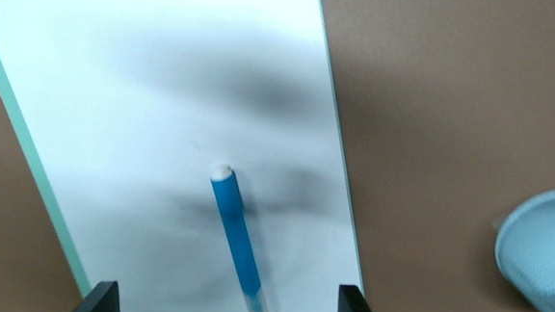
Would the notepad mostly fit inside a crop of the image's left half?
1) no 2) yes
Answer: 2
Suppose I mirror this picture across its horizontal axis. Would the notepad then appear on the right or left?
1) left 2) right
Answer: 1
